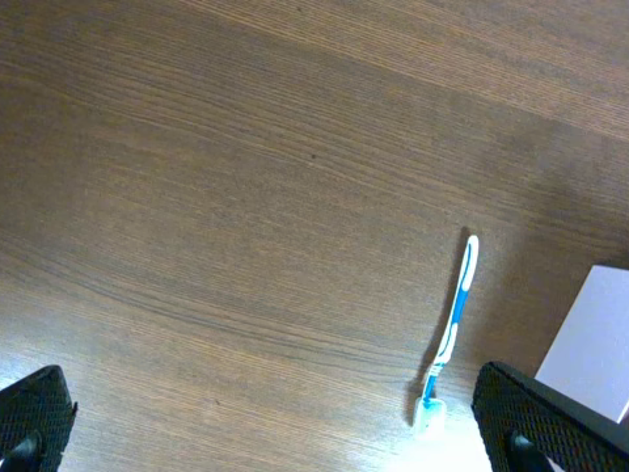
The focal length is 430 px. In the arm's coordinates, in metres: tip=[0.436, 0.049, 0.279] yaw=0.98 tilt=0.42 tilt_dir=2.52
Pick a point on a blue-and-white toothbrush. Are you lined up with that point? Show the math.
Blue-and-white toothbrush: at (429, 421)
Going straight down, the gripper lands at: (272, 262)
Error right in the image ~ 0.147 m
Error up in the image ~ -0.145 m
Image right, in the arm's axes = (cos(yaw), sin(yaw)) = (cos(0.98), sin(0.98)) = (0.557, 0.830)
Image up, in the arm's axes = (-sin(yaw), cos(yaw)) = (-0.830, 0.557)
Move = error right * image right + error up * image up = 0.147 * (0.557, 0.830) + (-0.145) * (-0.830, 0.557) = (0.202, 0.041) m
Goal = tip + move = (0.436, 0.049) + (0.202, 0.041) = (0.638, 0.090) m
Distance to move = sqrt(0.202**2 + 0.041**2) = 0.206 m
Lined up (within 0.02 m)? 0.206 >= 0.02, so no
